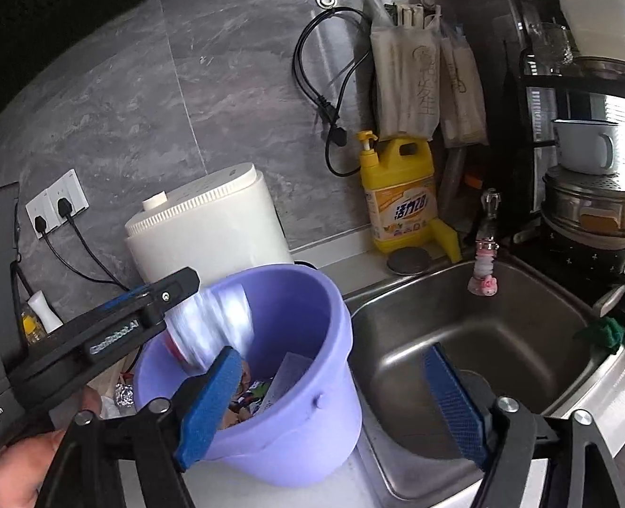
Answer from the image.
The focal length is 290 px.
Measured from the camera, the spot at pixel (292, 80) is 0.457 metres away.
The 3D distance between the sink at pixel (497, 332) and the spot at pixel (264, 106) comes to 0.607 metres.
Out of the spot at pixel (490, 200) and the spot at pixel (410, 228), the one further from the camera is the spot at pixel (410, 228).
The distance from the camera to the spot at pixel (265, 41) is 0.415 metres.
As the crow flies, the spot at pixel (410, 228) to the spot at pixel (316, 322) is 0.331 metres.
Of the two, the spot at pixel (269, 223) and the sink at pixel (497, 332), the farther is the sink at pixel (497, 332).
